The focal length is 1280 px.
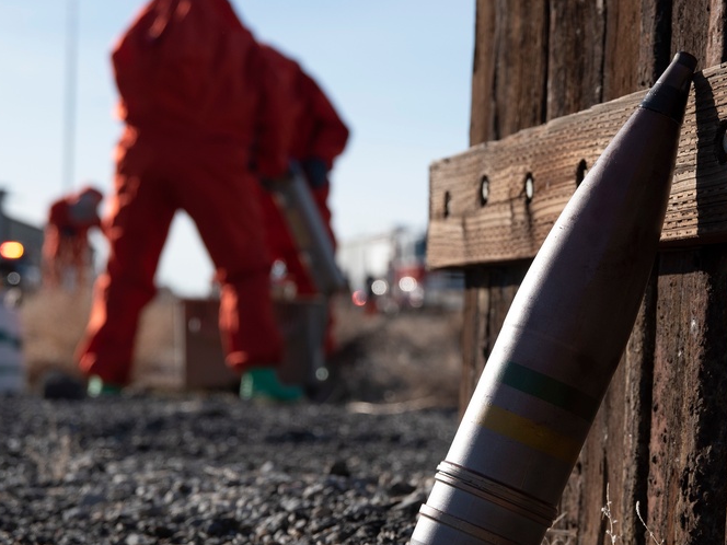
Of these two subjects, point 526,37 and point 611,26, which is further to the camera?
point 526,37

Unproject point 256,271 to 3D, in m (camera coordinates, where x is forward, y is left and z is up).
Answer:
(8.14, 0.68, 0.00)

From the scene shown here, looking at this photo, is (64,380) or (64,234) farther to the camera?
(64,234)

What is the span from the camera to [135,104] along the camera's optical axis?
7.80 metres

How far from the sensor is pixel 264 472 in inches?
192

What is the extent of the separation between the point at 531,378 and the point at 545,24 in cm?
127

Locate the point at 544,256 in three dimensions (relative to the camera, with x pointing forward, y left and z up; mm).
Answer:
(2284, -324, 28)

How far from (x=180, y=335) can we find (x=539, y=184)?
739 centimetres

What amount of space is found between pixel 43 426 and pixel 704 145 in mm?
5190

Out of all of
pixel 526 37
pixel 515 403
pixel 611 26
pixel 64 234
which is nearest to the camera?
pixel 515 403

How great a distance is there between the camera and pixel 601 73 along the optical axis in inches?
111

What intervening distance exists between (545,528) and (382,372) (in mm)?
8019

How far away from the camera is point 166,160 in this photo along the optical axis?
780 cm

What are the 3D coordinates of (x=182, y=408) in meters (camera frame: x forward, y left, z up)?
(7.80, 1.10, -0.83)

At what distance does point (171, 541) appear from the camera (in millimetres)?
3705

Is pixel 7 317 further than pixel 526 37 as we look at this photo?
Yes

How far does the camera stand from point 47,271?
56.1 feet

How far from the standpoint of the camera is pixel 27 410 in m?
7.59

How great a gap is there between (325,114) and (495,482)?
27.1 ft

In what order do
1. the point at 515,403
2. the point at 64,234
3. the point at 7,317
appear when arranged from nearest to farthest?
the point at 515,403, the point at 7,317, the point at 64,234

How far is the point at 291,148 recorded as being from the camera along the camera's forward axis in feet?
32.8

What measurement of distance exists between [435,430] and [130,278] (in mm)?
2262

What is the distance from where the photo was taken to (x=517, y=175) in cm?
301
